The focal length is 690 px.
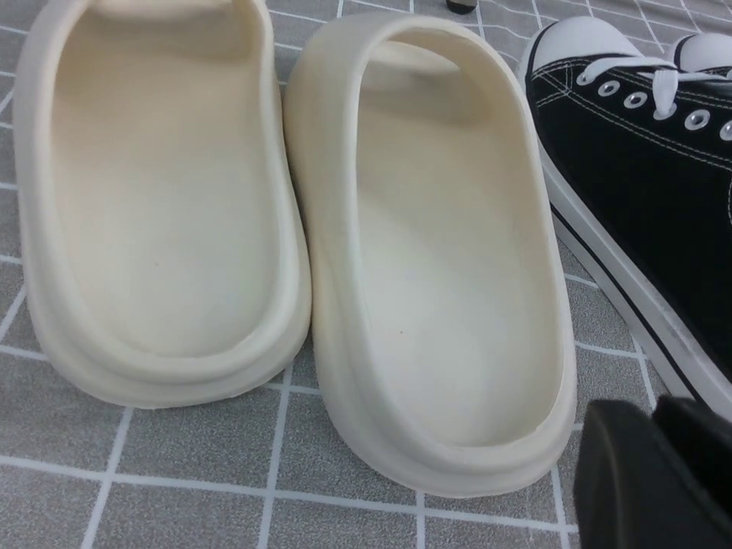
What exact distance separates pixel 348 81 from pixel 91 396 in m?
0.139

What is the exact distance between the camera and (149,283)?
0.782 ft

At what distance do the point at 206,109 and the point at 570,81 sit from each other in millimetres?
177

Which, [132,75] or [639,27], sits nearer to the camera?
[132,75]

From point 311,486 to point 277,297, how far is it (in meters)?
0.062

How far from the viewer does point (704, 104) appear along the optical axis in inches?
11.11

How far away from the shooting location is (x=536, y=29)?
49.9 centimetres

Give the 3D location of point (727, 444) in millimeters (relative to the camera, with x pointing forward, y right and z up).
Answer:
(98, 51, -24)

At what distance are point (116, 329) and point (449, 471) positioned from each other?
11.1 cm

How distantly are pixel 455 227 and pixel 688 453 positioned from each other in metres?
0.193

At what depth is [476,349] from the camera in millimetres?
249

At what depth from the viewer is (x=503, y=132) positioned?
286 mm

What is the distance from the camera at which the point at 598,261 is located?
309 millimetres

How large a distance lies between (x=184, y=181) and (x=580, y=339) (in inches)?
6.79

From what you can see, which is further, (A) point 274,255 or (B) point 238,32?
(B) point 238,32

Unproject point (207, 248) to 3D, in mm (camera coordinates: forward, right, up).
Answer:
(253, -58, 9)

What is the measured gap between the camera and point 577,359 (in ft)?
0.903

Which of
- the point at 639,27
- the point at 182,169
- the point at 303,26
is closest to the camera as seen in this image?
the point at 182,169

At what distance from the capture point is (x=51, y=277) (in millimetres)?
205

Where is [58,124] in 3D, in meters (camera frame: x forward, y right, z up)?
(0.252, -0.111, 0.054)

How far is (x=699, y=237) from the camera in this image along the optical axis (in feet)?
0.880

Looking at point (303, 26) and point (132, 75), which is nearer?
point (132, 75)

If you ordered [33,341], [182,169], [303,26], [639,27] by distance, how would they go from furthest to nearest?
[639,27] > [303,26] > [182,169] > [33,341]
